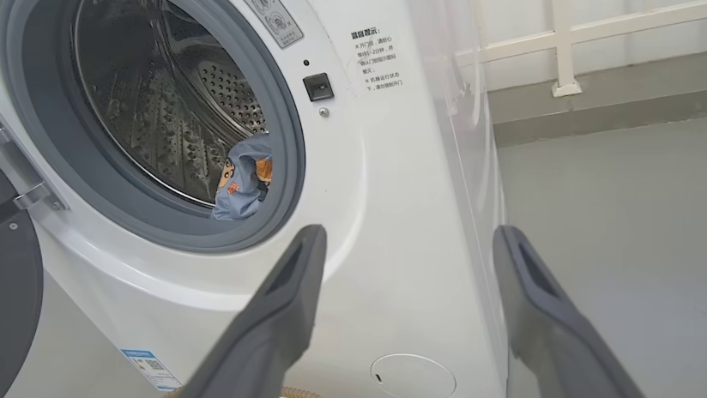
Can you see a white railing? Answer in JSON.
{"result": true}
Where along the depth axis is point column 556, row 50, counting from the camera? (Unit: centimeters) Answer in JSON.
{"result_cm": 100.3}
